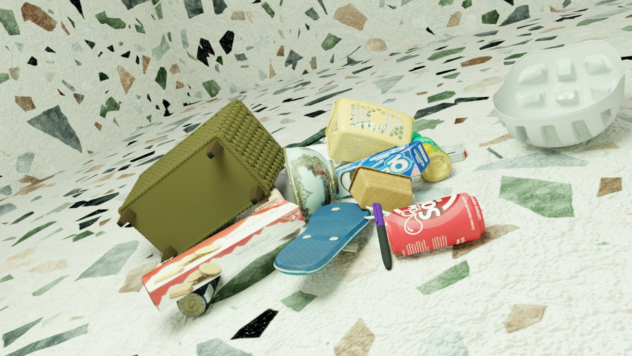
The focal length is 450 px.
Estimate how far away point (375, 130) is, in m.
0.98
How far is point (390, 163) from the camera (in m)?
0.91
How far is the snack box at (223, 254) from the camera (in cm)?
75.0
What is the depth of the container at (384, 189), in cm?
84.5
